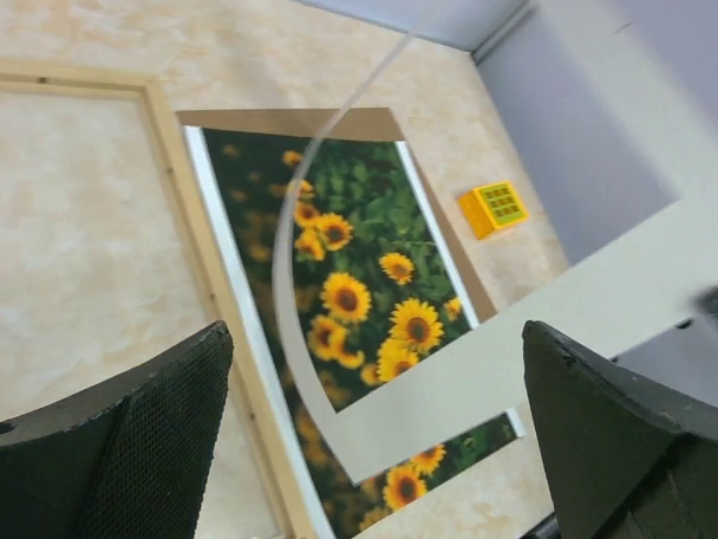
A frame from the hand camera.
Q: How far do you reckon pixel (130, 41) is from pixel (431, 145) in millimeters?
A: approx. 395 millimetres
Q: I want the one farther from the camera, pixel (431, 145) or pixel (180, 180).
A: pixel (431, 145)
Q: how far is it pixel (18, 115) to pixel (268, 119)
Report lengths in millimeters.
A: approx. 231 millimetres
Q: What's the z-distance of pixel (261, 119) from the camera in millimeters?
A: approx. 552 millimetres
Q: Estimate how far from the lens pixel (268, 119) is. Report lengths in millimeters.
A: approx. 558 millimetres
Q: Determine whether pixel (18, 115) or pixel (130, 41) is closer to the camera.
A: pixel (18, 115)
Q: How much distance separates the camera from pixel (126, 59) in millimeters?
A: approx. 490 millimetres
